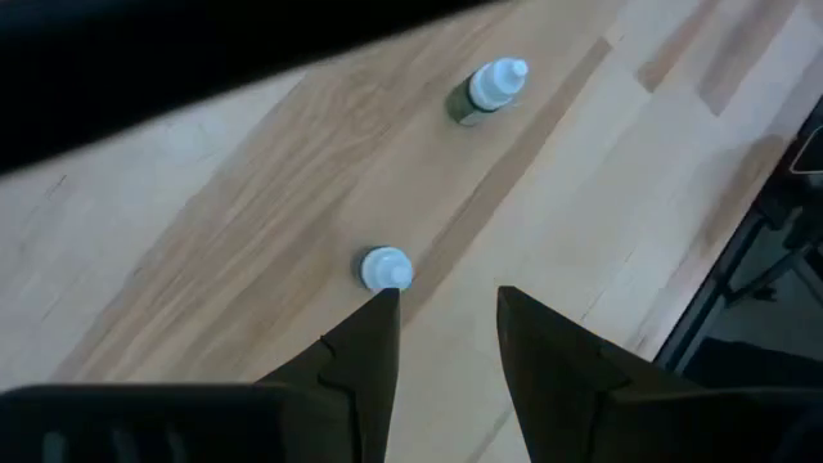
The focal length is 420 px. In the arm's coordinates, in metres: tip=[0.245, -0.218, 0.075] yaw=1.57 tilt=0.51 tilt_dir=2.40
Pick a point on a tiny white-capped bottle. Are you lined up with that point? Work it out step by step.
Tiny white-capped bottle: at (490, 89)
Going straight down, the gripper lands at: (373, 282)
Offset right in the image ≈ 0.037 m
Offset up in the image ≈ 0.077 m
Image right, in the arm's axes = (cos(yaw), sin(yaw)) = (cos(1.57), sin(1.57)) = (0.001, 1.000)
Image up, in the arm's axes = (-sin(yaw), cos(yaw)) = (-1.000, 0.001)
Move = offset right × image right + offset up × image up = 0.037 × (0.001, 1.000) + 0.077 × (-1.000, 0.001) = (-0.077, 0.037) m
Goal = tip + move = (0.245, -0.218) + (-0.077, 0.037) = (0.168, -0.181) m
Distance to move = √((-0.077)² + 0.037²) = 0.085 m
Lined up (within 0.02 m)? 0.085 ≥ 0.02, so no
